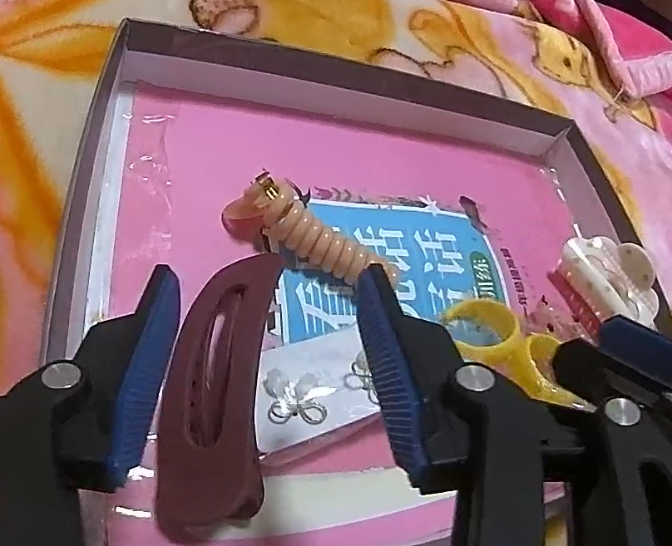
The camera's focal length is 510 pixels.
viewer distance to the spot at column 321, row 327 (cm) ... 20.9
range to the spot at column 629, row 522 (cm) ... 5.5
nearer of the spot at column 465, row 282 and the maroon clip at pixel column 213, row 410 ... maroon clip at pixel column 213, row 410
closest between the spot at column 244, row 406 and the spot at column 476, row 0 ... spot at column 244, row 406
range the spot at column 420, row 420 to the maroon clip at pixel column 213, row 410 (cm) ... 9.5
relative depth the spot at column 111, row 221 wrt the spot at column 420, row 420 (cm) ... 11.5
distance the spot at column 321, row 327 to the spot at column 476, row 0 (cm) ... 37.2
